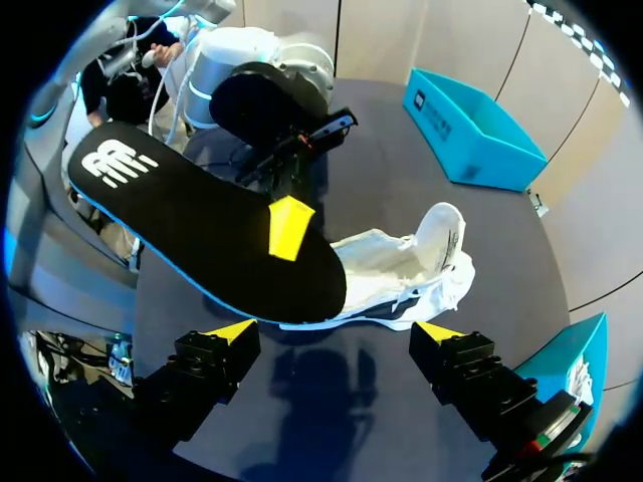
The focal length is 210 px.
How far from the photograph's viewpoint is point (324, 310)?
0.512 feet

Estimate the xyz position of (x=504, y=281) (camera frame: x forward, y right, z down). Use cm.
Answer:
(30.5, 32.3, 6.6)

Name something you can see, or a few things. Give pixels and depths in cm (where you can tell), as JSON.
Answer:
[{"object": "shoe", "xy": [403, 270]}, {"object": "insole", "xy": [201, 231], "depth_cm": 9.6}]

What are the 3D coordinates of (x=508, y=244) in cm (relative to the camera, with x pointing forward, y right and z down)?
(34.2, 37.2, -0.5)

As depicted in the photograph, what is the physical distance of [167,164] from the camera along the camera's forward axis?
0.087 m

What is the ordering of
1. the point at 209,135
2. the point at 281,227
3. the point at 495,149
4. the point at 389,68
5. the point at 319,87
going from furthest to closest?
the point at 389,68 > the point at 209,135 > the point at 495,149 > the point at 319,87 > the point at 281,227

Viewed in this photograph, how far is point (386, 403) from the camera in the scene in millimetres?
221

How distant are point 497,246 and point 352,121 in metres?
0.386

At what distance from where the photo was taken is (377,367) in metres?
0.244

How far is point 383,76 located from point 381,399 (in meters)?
1.856

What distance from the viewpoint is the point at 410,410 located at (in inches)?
8.46

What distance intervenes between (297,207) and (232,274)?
6.1 centimetres

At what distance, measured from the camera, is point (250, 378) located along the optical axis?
0.741 feet

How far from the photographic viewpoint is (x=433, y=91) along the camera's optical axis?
37.4 cm

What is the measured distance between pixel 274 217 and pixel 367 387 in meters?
0.239

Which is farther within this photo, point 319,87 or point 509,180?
point 509,180

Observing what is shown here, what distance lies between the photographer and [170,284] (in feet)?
0.883

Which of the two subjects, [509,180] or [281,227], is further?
[509,180]
